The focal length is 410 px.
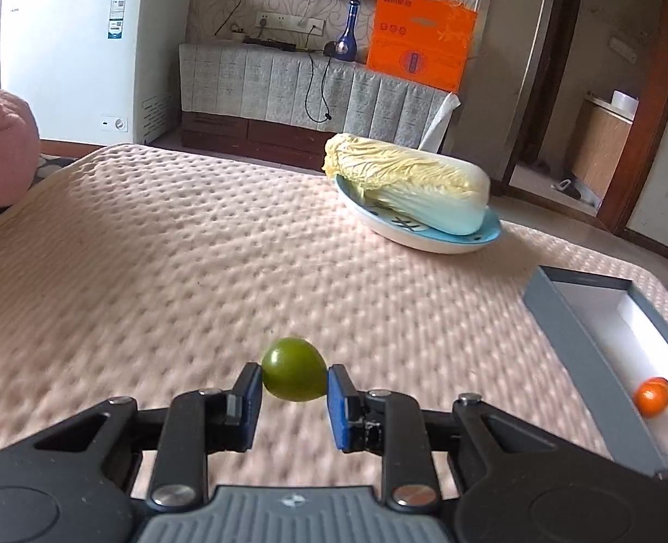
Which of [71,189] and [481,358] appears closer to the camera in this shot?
[481,358]

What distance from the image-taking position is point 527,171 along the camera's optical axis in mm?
2869

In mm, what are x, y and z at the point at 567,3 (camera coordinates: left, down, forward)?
(-2003, -2199, 2413)

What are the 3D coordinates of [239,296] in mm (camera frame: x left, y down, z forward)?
(72, 19, 305)

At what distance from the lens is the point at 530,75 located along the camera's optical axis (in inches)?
70.60

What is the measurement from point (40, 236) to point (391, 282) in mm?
330

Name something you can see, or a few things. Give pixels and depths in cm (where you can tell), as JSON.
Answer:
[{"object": "pink bedspread", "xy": [166, 263], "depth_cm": 31.7}, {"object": "blue plate", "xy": [416, 234]}, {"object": "small green fruit", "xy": [293, 376], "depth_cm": 15.2}, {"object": "napa cabbage", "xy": [405, 182], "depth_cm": 43.2}, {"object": "white freezer", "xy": [77, 50], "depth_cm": 129.2}]

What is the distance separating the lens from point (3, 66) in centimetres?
127.9

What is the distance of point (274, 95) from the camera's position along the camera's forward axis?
1.632 metres

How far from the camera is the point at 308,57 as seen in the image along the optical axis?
159.4cm

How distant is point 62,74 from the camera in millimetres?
1348

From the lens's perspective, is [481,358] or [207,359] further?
[481,358]

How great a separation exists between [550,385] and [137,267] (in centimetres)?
35.2

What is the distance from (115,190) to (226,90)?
1.435 m

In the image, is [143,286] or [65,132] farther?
[65,132]

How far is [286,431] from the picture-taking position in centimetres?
21.8

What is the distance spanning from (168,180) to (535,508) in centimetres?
47.2

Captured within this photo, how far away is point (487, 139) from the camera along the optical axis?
202.8 cm
